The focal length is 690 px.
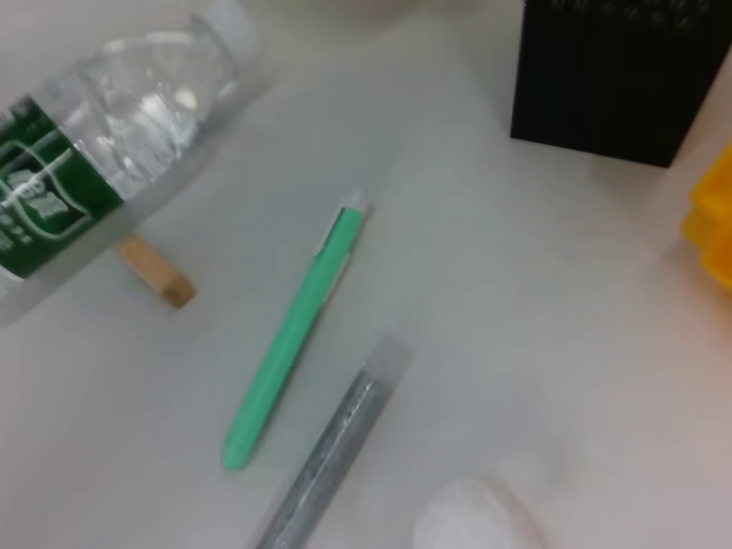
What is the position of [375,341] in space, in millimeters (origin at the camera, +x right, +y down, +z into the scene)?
(1, 27, 288)

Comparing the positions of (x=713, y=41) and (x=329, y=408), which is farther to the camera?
(x=329, y=408)

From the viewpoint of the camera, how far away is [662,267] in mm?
288

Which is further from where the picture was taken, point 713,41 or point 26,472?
point 26,472

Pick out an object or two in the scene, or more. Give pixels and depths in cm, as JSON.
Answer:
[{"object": "bottle", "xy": [103, 126], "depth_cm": 29.1}]

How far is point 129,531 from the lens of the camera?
0.879ft

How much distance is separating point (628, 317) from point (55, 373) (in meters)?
0.240

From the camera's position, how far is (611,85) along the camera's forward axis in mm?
267

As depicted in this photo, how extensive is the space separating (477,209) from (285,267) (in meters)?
0.089

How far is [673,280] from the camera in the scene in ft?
0.935

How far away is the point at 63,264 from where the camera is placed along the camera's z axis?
319mm

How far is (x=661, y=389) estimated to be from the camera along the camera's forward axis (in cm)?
26.8

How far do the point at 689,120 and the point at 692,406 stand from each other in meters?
0.110

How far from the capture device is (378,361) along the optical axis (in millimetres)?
284

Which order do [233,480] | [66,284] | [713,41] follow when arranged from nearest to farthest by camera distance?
1. [713,41]
2. [233,480]
3. [66,284]

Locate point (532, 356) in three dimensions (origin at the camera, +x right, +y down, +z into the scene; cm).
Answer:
(6.4, 3.2, 27.9)

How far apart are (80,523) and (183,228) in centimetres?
13.0

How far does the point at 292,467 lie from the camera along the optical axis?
271mm
